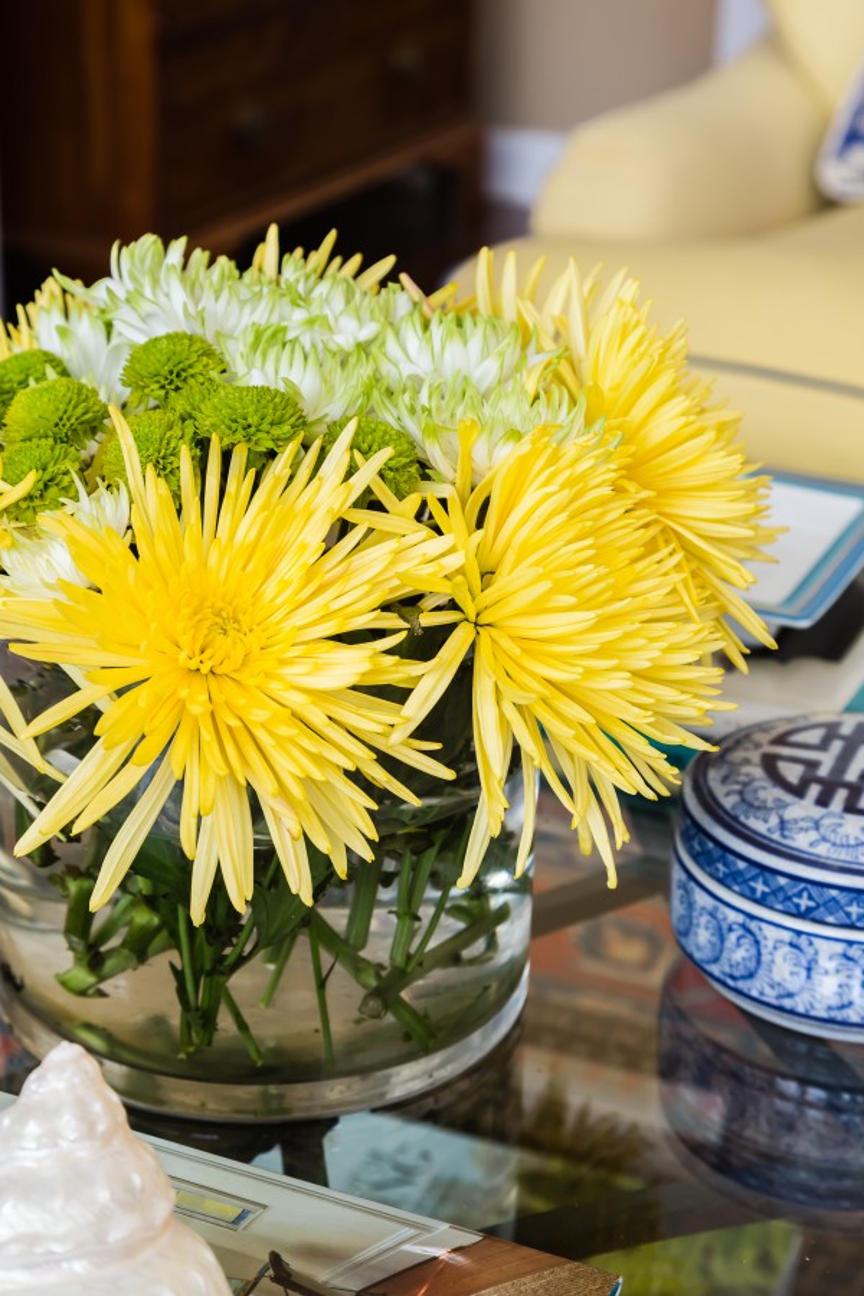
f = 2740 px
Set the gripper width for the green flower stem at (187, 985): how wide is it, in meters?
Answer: 0.005 m
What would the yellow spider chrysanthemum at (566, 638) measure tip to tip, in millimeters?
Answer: 127 mm
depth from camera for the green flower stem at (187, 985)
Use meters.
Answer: 0.845 m
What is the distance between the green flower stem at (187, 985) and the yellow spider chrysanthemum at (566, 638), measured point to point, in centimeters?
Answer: 17.8 cm
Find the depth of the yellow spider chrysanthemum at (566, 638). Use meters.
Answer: 0.759 m
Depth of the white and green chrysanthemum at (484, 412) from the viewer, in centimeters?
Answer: 80.2 cm
